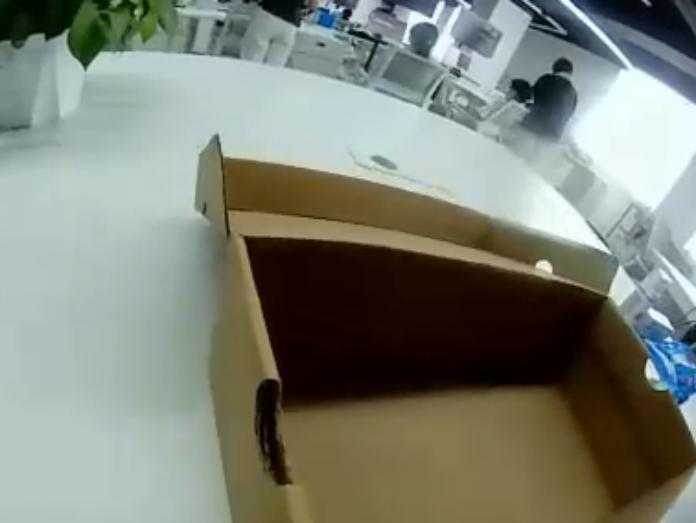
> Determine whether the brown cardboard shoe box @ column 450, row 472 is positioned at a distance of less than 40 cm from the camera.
yes
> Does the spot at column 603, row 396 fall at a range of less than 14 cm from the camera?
no
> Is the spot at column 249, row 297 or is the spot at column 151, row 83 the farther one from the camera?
spot at column 151, row 83
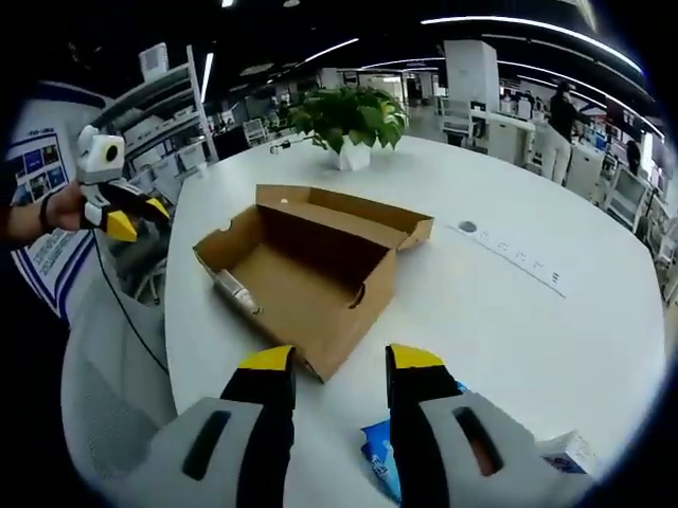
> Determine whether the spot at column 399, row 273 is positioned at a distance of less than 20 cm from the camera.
no
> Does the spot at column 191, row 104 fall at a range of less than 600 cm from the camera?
yes
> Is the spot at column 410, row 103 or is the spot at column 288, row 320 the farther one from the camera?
spot at column 410, row 103
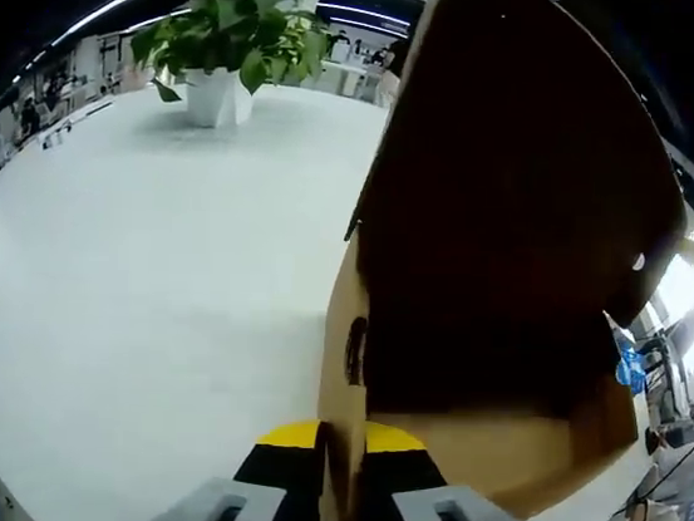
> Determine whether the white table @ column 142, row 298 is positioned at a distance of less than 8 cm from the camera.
no
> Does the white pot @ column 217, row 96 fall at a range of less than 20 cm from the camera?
no
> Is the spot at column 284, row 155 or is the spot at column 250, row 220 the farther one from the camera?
spot at column 284, row 155
